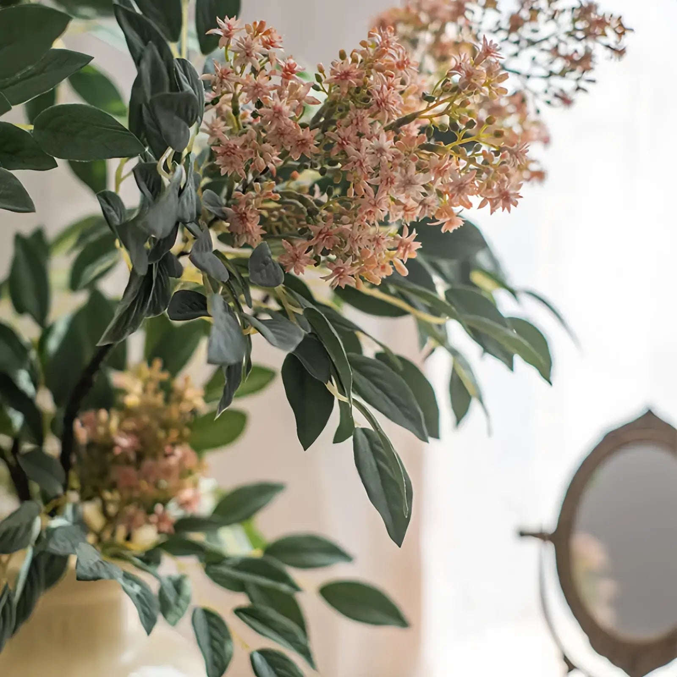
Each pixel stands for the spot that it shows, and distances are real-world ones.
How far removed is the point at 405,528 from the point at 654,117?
1.88 feet

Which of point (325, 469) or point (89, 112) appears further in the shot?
point (325, 469)

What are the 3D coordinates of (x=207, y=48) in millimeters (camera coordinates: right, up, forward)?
(-88, 195, 479)

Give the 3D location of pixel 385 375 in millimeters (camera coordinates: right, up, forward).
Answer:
(26, -21, 396)

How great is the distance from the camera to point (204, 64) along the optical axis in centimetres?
48

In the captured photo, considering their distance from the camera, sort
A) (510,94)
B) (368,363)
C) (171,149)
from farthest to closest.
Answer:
(510,94) → (368,363) → (171,149)

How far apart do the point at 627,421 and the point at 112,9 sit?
554 millimetres

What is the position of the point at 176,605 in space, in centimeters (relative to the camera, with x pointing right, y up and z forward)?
(-11, -18, 48)

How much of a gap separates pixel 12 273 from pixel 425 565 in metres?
0.55

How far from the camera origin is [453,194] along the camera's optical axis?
373mm

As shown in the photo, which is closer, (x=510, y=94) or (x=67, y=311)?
(x=510, y=94)

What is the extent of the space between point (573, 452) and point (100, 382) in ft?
1.66

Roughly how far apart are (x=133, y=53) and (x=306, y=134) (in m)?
0.10

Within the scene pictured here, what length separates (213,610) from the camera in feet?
1.62

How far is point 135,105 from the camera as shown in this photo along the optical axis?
15.1 inches

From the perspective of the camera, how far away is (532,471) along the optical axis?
817mm

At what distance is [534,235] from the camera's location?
80 cm

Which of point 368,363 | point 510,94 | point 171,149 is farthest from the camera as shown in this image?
point 510,94

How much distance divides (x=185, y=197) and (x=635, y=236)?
568 millimetres

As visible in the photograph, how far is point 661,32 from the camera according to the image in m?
0.72

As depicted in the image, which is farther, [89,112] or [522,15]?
[522,15]

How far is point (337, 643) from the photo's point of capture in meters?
0.90

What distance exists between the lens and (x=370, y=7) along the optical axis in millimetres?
862
